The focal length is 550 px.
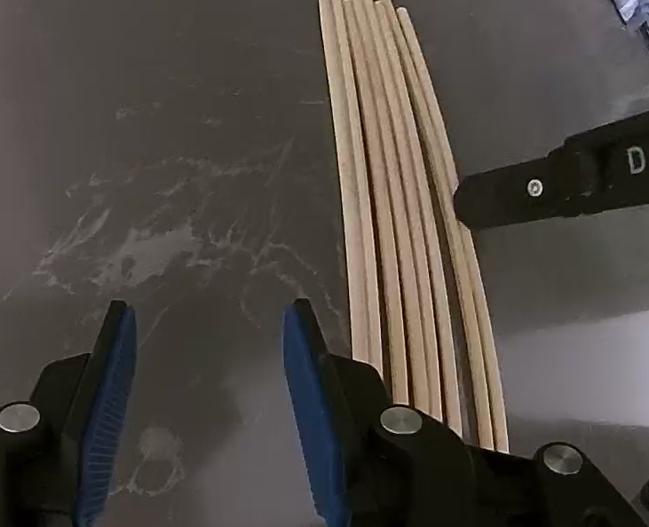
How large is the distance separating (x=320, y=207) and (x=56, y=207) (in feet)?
0.270

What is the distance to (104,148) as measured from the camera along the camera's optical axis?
149 mm

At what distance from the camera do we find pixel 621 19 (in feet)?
1.005

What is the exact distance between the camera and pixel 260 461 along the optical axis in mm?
157

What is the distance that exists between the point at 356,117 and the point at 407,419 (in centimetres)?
12.4

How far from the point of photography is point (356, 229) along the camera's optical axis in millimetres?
180

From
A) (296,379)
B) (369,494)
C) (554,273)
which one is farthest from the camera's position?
(554,273)

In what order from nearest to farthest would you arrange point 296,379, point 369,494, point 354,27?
point 369,494, point 296,379, point 354,27

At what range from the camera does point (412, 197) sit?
19.0 centimetres

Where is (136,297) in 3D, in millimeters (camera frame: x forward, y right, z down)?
(148, -52, 10)

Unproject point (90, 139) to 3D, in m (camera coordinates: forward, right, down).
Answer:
(0.147, -0.068, -0.036)

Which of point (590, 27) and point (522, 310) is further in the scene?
point (590, 27)

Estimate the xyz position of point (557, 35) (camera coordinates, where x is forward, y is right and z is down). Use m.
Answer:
(0.261, 0.132, -0.116)

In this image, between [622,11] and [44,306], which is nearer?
[44,306]

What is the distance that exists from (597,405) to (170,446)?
0.191m

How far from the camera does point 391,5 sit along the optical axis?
0.204 metres

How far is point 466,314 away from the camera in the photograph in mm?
196

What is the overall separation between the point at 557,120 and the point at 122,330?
22.3cm

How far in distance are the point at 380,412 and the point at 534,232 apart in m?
0.156

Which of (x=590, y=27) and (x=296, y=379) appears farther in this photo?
(x=590, y=27)

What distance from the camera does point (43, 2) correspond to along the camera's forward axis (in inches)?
5.70

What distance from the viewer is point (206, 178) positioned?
6.36 inches

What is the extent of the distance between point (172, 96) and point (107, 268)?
5.8 cm
